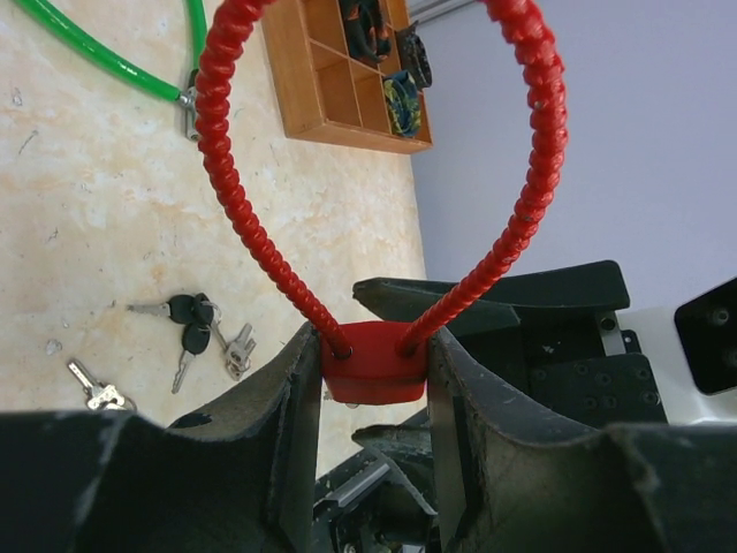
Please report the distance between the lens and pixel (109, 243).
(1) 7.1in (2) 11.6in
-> 2
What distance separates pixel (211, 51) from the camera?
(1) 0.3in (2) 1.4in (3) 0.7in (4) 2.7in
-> 4
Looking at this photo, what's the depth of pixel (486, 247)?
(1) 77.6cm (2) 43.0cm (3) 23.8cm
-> 1
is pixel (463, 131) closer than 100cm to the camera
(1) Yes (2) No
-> 1
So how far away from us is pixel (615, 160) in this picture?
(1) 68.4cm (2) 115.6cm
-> 1
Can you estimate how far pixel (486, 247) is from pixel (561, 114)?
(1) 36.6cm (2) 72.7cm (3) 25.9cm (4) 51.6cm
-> 2
